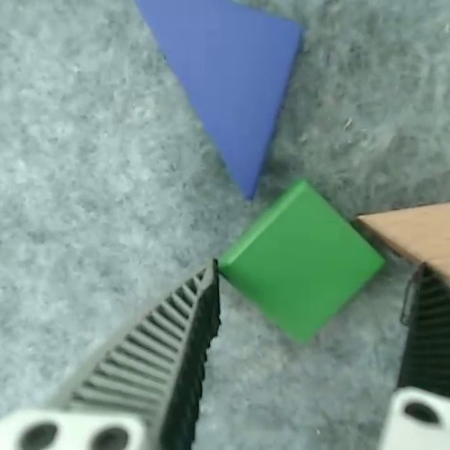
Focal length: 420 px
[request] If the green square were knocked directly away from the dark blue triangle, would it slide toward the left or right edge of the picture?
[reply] Right.
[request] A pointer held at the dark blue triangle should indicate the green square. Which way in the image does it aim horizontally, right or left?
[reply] Right.
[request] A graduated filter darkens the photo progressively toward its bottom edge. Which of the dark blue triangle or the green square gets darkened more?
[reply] The green square.
